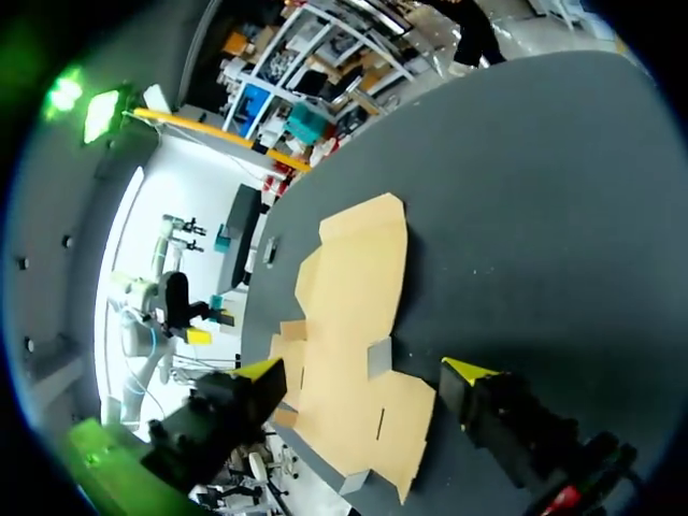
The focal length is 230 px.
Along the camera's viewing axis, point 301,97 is 79 inches out.
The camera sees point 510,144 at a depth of 7 inches.
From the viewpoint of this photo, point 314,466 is 11 inches away.
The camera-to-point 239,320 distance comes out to 100 inches.
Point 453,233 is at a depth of 9 inches.
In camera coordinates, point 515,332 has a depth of 6 inches.
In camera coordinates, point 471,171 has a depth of 8 inches.
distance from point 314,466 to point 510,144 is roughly 22 inches
